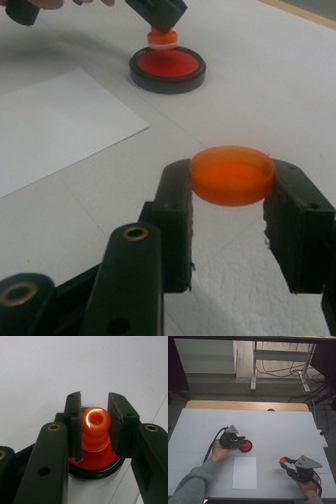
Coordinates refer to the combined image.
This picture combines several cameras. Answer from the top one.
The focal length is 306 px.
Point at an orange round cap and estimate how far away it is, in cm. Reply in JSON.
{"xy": [231, 172], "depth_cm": 8.6}
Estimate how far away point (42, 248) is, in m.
0.15
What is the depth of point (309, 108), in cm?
26.4
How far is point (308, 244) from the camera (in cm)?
6.8
